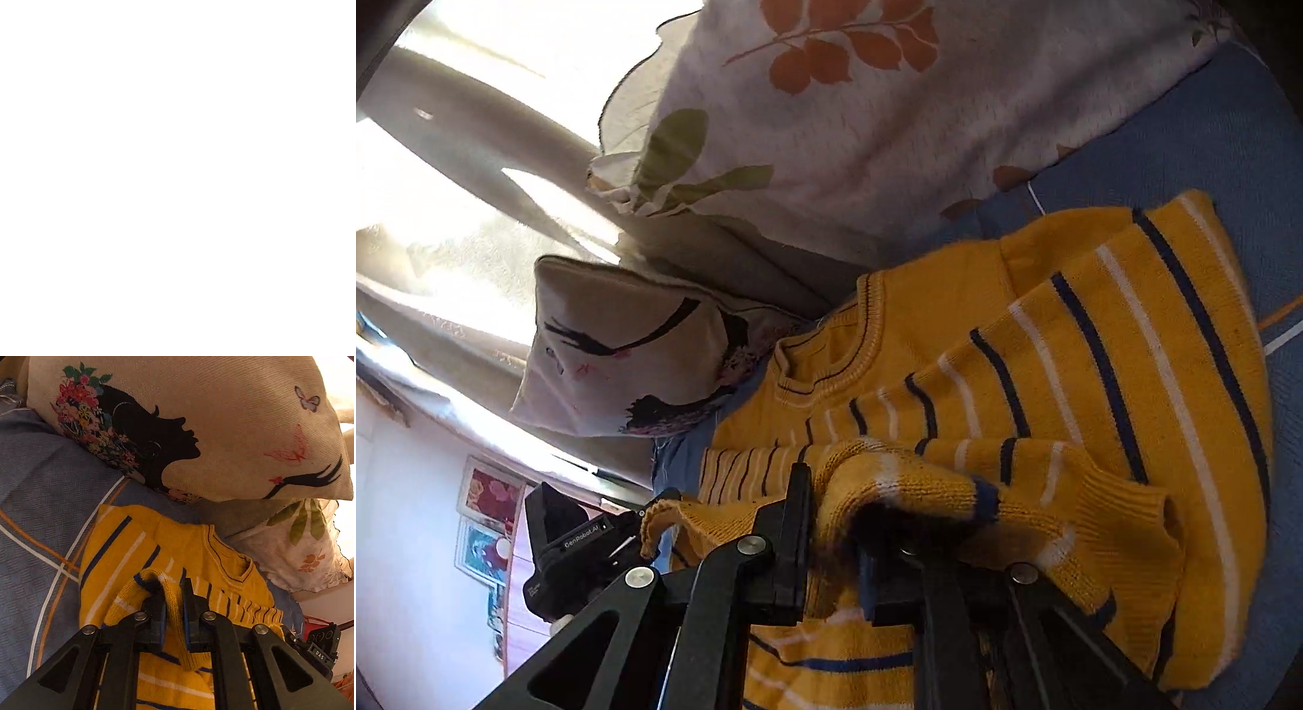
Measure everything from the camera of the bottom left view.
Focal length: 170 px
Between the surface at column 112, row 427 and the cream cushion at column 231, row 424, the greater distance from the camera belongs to the surface at column 112, row 427.
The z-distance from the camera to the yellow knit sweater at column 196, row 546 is 23 cm.
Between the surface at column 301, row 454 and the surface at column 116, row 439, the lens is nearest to the surface at column 301, row 454.
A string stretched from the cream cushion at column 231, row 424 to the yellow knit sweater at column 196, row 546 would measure 16 cm.
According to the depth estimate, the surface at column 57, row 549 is 12 cm from the camera.
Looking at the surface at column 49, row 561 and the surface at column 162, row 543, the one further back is the surface at column 162, row 543.
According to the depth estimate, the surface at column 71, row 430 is 13 cm from the camera.
